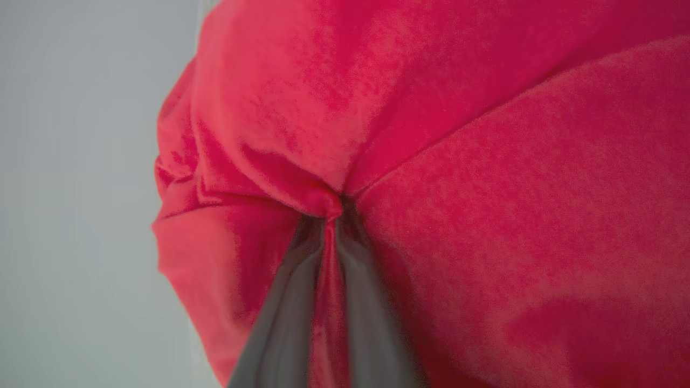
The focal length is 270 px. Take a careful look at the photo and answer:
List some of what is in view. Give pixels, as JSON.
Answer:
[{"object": "garment", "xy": [484, 161]}]

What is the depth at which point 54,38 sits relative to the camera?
0.226m
